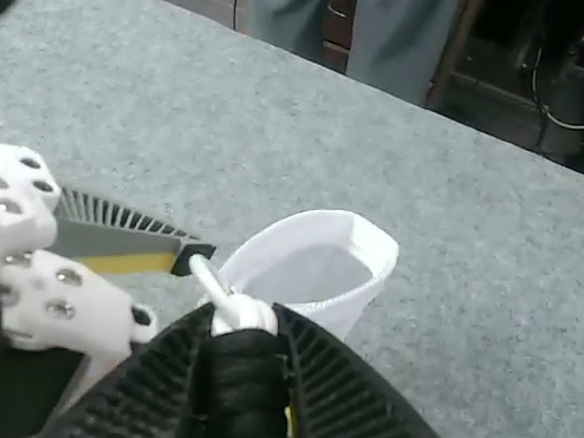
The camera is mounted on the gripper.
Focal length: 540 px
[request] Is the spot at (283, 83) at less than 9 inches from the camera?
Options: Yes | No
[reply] No
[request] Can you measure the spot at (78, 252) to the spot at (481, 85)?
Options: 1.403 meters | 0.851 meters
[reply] 1.403 meters
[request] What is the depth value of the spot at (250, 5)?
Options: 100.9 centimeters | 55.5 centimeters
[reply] 100.9 centimeters
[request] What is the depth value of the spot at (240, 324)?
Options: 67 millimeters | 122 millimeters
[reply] 122 millimeters
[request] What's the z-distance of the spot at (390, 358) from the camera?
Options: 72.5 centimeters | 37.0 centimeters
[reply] 37.0 centimeters
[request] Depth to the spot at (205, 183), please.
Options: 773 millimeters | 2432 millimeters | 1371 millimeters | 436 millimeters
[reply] 436 millimeters
